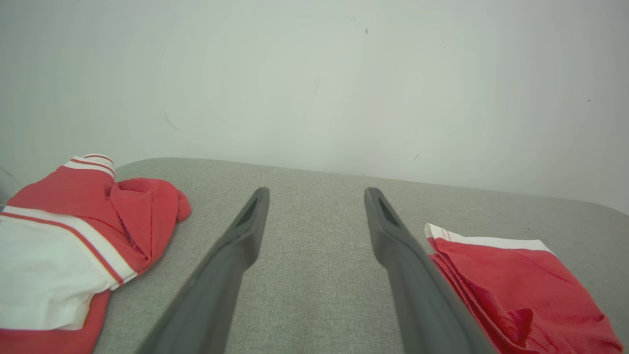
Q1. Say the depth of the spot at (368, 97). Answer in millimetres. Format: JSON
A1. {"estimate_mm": 489}

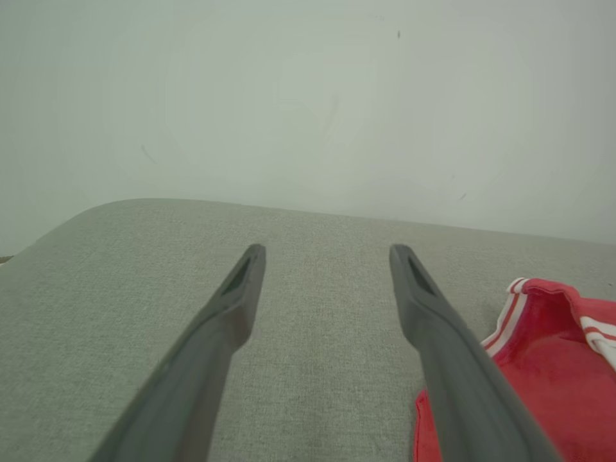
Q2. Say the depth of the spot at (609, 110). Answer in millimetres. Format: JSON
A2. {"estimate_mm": 476}

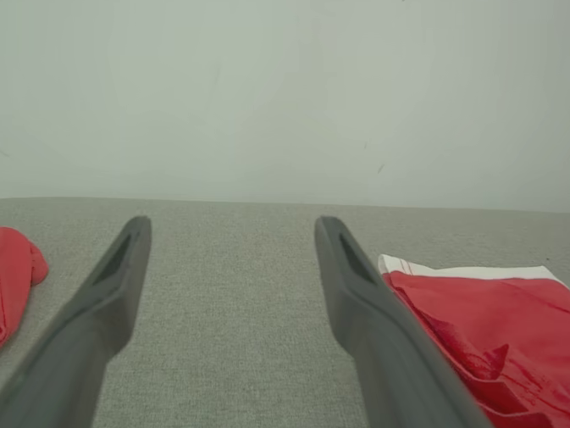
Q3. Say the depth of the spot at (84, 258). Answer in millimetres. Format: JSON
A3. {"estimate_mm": 330}

